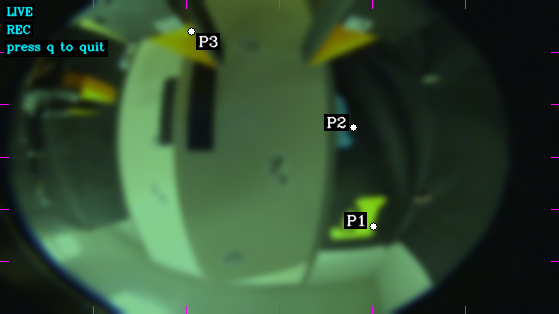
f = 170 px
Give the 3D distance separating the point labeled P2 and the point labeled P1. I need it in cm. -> 66.9 centimetres.
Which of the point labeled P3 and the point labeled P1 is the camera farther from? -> The point labeled P1.
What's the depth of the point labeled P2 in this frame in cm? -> 76.9 centimetres.
